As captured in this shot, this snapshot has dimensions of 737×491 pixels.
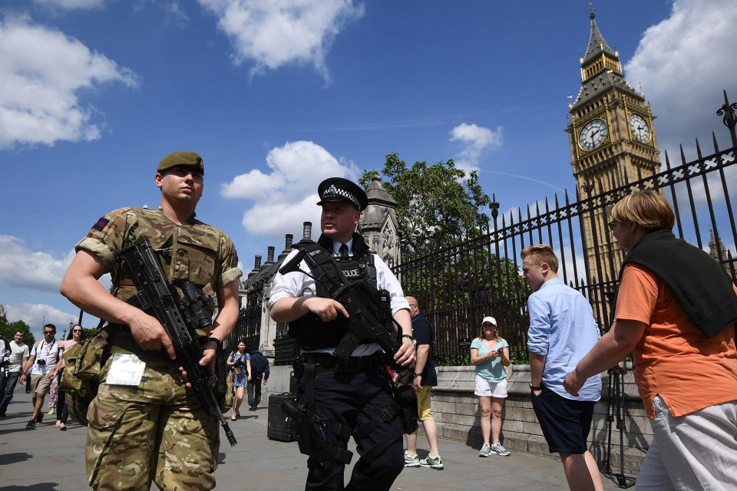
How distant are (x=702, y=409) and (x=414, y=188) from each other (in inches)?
964

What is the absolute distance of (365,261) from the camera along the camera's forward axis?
276 cm

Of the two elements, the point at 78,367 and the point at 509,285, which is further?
the point at 509,285

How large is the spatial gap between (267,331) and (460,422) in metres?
12.2

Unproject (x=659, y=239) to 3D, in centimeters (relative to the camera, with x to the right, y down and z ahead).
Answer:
(139, -3, 213)

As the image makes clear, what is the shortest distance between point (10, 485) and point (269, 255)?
29248 mm

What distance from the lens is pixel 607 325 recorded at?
4910 millimetres

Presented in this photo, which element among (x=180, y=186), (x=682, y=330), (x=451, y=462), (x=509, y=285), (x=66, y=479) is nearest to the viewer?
(x=682, y=330)

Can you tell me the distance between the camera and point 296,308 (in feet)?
7.88

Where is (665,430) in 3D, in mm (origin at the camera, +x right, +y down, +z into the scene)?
(1272, 790, 1911)

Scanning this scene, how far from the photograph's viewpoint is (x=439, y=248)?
28.7 ft

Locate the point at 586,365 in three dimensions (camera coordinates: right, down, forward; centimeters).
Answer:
(109, 60, 223)

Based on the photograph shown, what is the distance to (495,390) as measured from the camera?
632 cm

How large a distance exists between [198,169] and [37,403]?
10.3 meters

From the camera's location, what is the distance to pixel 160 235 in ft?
7.77

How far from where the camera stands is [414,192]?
2611 cm

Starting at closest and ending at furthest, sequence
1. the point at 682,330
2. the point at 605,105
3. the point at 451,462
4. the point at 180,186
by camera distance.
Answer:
1. the point at 682,330
2. the point at 180,186
3. the point at 451,462
4. the point at 605,105

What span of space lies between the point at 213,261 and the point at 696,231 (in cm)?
549

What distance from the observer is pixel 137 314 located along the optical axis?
6.80ft

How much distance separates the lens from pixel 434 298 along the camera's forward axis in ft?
29.0

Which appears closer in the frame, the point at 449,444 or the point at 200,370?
the point at 200,370

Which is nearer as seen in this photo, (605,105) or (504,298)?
(504,298)

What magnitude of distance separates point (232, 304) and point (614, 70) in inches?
3200
